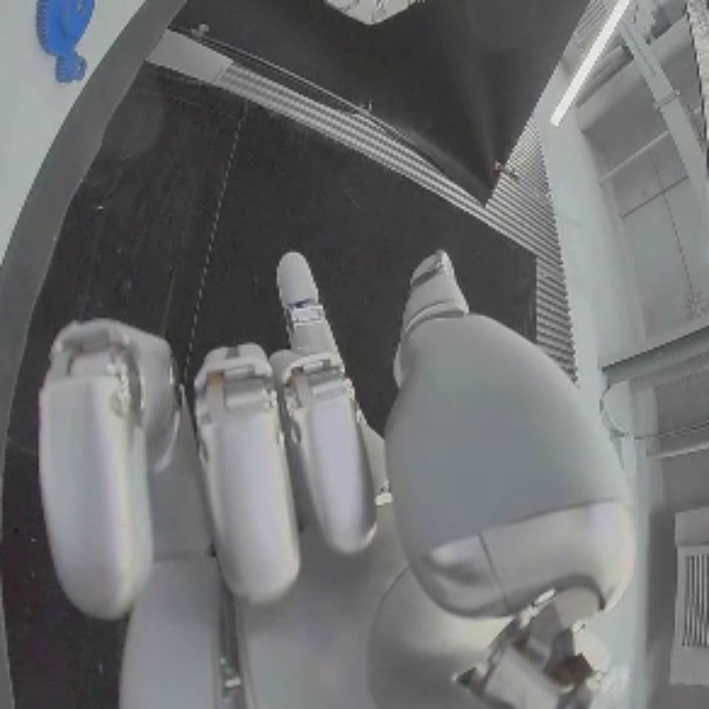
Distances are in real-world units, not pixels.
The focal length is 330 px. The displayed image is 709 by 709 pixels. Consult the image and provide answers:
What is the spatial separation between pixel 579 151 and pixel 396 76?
1847mm

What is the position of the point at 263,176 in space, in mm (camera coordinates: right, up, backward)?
(-234, 347, -751)

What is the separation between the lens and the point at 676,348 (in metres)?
1.265

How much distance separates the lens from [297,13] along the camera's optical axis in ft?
2.414

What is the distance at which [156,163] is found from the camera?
25.28 inches

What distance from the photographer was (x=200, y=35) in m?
0.724

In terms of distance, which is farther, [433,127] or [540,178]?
[540,178]

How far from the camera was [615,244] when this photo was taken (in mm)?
1834

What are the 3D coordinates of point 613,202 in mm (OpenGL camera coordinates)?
(2036, 937, -1942)

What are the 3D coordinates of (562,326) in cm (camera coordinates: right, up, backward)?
(95.3, 8.8, -131.1)

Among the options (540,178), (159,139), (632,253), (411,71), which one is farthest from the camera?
(632,253)

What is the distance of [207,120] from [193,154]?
83 millimetres

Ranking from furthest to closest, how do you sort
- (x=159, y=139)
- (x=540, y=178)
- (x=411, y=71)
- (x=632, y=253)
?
1. (x=632, y=253)
2. (x=540, y=178)
3. (x=411, y=71)
4. (x=159, y=139)

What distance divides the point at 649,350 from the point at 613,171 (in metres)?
1.323

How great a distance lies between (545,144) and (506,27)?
1.072 metres

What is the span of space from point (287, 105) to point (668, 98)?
2.335 m

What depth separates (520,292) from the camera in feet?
3.731

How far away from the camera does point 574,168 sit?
1.721 m

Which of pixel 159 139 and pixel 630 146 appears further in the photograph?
pixel 630 146

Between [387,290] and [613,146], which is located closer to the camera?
[387,290]

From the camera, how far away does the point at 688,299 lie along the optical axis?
141.7cm

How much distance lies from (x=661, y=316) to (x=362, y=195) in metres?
2.219

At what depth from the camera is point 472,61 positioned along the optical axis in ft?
2.785
